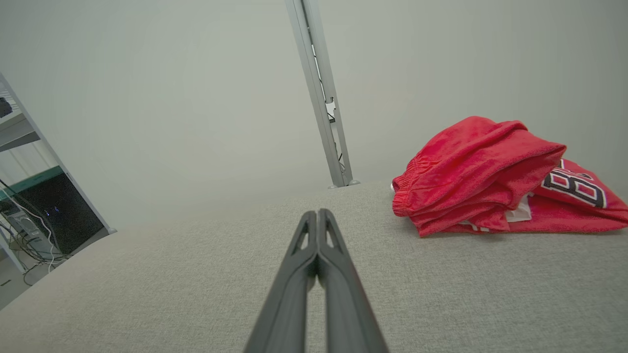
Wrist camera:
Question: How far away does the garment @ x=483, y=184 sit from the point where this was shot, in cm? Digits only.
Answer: 23.1

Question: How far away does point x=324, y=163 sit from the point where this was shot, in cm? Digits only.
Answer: 76.3

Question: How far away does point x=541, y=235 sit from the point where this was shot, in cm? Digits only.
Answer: 24.0

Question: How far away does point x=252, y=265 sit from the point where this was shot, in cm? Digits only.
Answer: 31.0

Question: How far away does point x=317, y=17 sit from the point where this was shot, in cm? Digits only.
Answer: 58.9

